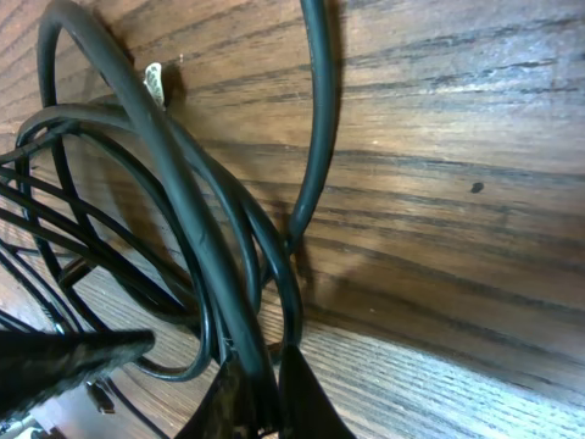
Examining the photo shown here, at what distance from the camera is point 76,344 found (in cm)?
11.6

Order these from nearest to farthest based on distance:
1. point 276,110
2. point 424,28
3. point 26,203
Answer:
point 424,28 < point 276,110 < point 26,203

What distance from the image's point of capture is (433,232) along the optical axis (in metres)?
0.076

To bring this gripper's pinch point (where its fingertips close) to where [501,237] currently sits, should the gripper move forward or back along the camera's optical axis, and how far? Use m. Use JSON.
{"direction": "back", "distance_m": 0.026}

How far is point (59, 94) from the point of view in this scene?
0.461 ft

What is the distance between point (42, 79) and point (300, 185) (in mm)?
105

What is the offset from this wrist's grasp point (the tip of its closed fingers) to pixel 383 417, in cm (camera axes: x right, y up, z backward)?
(2.8, -1.7, -0.9)

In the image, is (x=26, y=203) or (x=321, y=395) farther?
(x=26, y=203)

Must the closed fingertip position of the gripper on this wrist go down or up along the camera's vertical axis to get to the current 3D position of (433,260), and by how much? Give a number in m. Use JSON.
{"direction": "up", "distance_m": 0.026}

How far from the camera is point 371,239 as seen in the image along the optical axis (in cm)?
8.4

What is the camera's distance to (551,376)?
0.073 meters

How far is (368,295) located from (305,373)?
0.024m

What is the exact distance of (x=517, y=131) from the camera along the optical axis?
0.200 ft

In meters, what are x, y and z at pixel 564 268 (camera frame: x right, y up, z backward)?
(0.043, -0.008, -0.065)

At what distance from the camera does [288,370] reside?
0.079m

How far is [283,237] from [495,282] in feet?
0.155

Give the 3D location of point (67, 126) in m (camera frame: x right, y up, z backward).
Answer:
(-0.077, 0.032, -0.131)

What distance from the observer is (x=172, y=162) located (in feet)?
0.239

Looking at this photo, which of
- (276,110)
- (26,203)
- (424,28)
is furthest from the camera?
(26,203)

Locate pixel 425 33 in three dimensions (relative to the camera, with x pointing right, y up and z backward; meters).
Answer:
(0.021, 0.029, -0.063)

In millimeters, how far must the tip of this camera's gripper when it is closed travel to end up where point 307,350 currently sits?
19

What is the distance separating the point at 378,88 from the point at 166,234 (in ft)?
0.294

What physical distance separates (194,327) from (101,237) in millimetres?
61

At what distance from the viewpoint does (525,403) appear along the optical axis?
3.08 inches

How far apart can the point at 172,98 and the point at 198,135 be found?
0.013 meters

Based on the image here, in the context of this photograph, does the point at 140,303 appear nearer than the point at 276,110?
No

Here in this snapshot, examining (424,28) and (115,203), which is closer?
(424,28)
